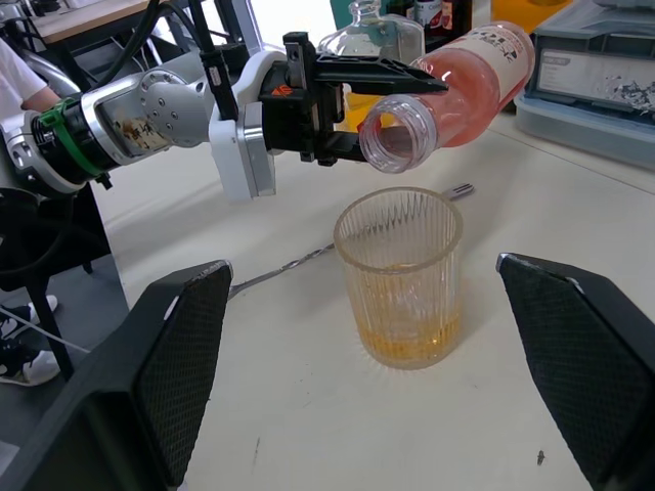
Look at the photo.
Guess how far the point at (476, 423) is from the lens. Answer: 224 millimeters
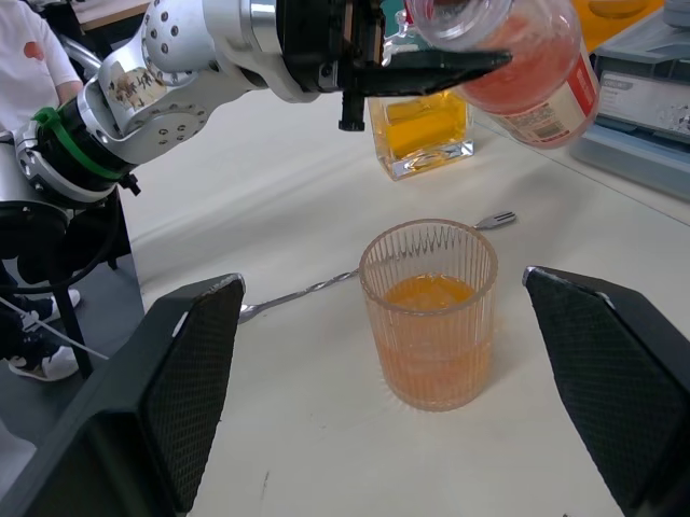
Guess how far the point at (204, 392) is from the lens. Answer: 76 millimeters
